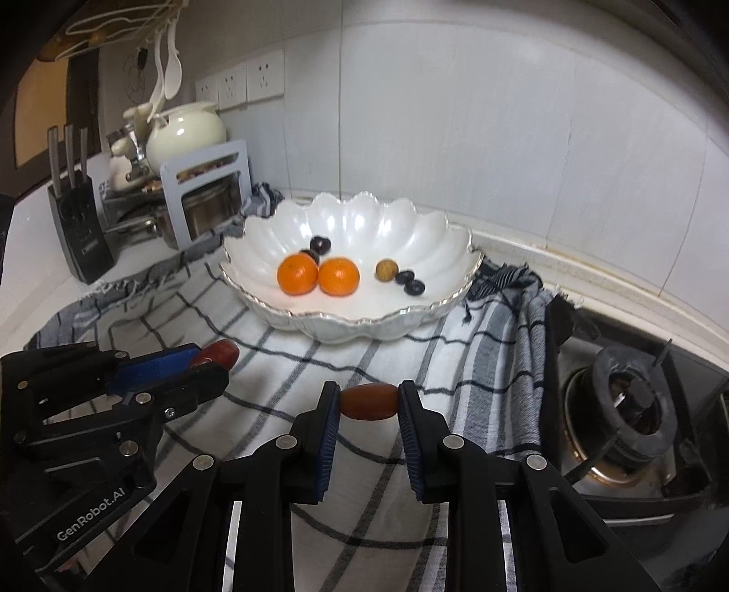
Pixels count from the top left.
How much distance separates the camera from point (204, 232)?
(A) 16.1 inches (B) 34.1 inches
A
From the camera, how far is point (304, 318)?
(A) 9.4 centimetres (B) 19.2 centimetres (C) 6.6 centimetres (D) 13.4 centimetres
B
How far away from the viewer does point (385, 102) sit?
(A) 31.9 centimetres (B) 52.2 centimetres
A
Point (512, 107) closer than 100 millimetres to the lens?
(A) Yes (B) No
B
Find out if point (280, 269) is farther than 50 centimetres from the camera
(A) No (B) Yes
A
